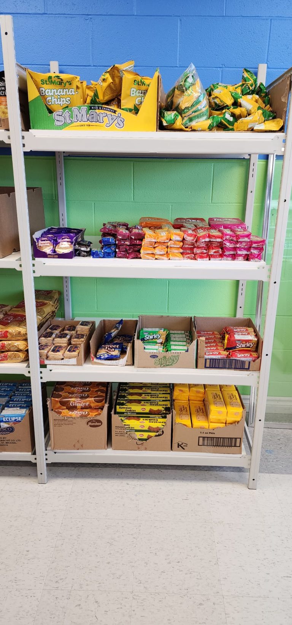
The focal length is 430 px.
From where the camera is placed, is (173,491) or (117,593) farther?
(173,491)

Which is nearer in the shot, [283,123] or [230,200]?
[283,123]

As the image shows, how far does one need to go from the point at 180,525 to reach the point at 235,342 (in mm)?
939

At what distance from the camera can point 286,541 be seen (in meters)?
2.03

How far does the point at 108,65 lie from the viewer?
2395 millimetres

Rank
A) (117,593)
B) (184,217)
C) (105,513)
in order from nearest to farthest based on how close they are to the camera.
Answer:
1. (117,593)
2. (105,513)
3. (184,217)

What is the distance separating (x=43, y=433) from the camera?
2361 mm

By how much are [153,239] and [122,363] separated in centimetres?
66

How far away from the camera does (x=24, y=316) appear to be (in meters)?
2.46

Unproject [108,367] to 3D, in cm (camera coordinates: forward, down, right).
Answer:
(226, 29, -19)

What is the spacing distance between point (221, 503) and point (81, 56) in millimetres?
2541

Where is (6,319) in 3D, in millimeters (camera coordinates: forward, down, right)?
(2428, 41, -785)

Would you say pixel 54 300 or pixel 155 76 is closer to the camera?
pixel 155 76

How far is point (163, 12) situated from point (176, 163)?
0.77m

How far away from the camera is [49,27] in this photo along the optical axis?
7.72 feet

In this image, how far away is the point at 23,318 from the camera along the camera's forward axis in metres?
2.44

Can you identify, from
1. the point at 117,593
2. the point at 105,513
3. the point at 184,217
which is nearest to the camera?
the point at 117,593

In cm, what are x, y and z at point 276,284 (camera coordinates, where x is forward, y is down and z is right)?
(205, -13, 62)

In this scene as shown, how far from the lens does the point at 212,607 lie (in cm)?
171

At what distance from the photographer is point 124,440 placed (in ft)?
7.72

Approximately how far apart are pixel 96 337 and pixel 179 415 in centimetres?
63

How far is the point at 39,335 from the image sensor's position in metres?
2.39

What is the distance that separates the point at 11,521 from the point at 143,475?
0.74m
